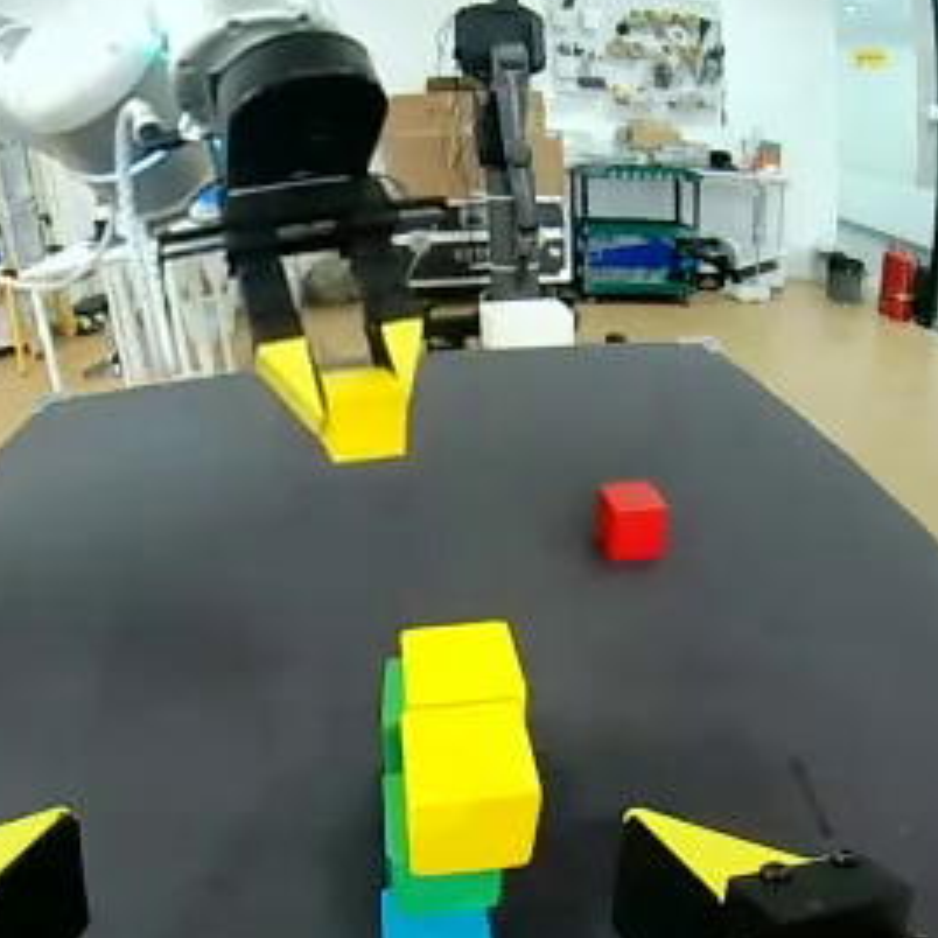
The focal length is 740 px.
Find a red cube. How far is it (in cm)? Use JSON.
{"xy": [628, 516], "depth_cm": 36.7}
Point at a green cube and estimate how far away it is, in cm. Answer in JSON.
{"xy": [428, 894], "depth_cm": 18.6}
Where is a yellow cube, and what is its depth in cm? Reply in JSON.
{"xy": [467, 754], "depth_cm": 16.6}
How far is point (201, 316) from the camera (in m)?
2.705
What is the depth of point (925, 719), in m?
0.254
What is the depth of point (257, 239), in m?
0.303
